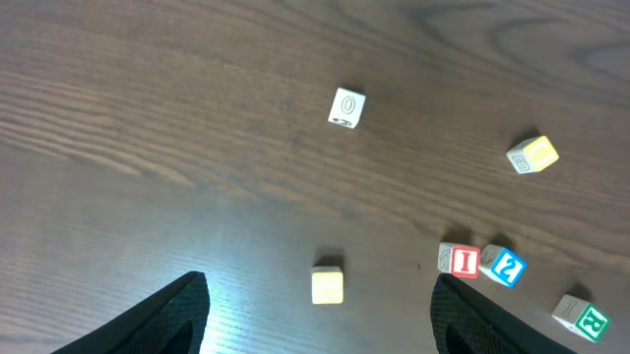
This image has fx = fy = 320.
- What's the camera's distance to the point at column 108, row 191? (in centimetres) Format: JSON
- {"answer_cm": 33.9}
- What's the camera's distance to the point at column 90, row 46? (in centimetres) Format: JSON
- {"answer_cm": 34.9}
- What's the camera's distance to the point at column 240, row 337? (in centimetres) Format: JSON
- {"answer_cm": 33.5}
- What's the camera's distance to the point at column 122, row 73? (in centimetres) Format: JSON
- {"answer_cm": 34.9}
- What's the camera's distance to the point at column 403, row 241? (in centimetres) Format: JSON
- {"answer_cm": 35.1}
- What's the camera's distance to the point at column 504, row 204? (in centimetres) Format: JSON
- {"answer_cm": 36.1}
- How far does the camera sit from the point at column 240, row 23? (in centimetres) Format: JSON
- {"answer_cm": 36.1}
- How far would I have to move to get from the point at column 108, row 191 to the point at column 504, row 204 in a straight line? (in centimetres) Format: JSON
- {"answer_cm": 43.6}
